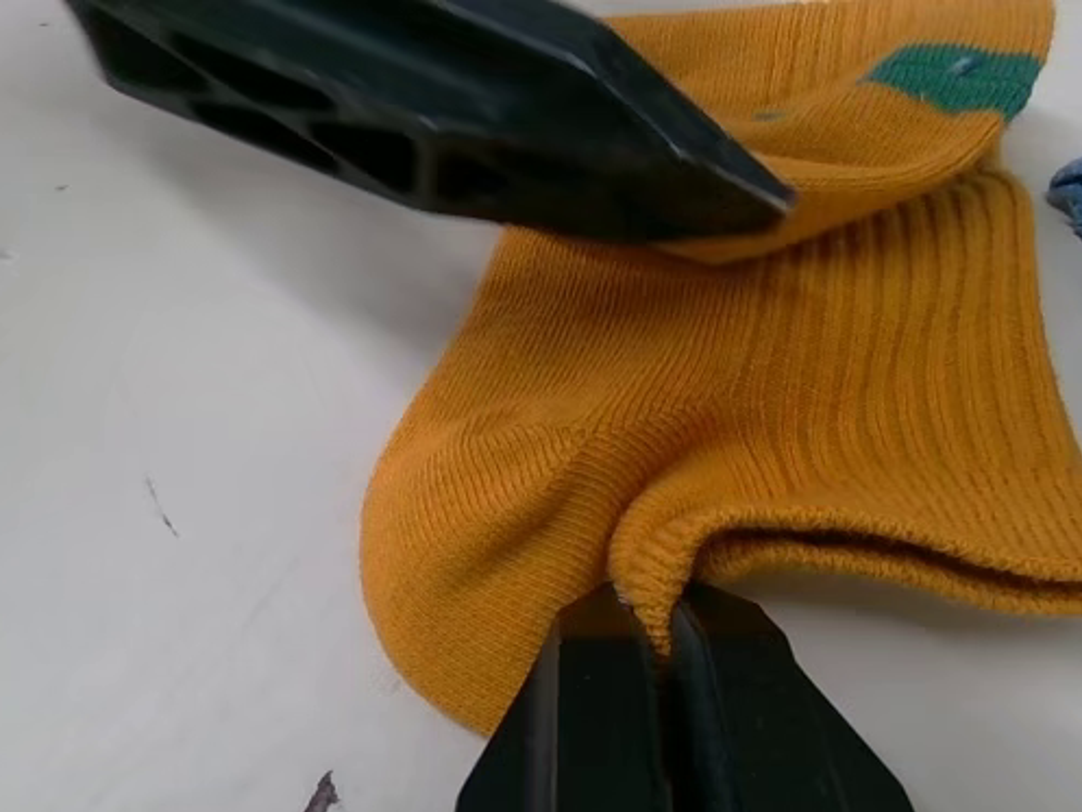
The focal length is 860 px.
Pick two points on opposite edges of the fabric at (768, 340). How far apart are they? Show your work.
True span ~ 8.8 cm
Edge pixels: (419, 397), (1036, 298)
Apparent span = sqrt((1036 - 419)**2 + (397 - 298)**2) = 625 px
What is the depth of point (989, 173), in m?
0.132
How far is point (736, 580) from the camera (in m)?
0.102
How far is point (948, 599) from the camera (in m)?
0.100
